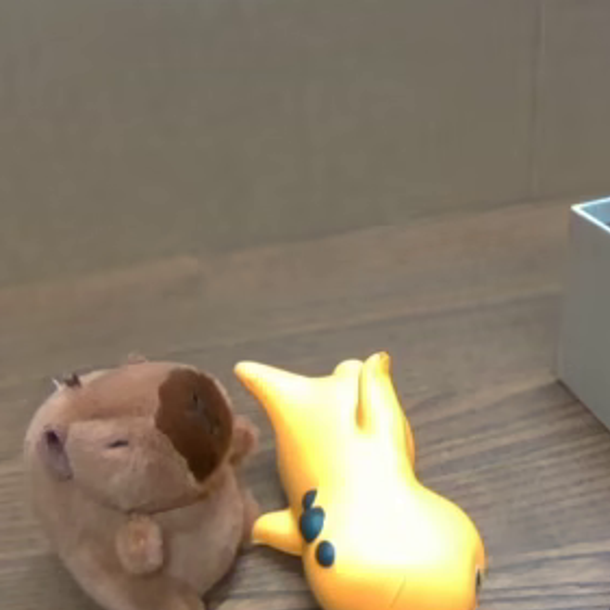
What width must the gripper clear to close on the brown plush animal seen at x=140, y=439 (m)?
0.097 meters
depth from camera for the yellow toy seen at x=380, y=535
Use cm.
23.8 centimeters
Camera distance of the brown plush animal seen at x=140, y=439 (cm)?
24.6 centimeters
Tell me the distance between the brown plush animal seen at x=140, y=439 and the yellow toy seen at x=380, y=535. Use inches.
3.5 inches
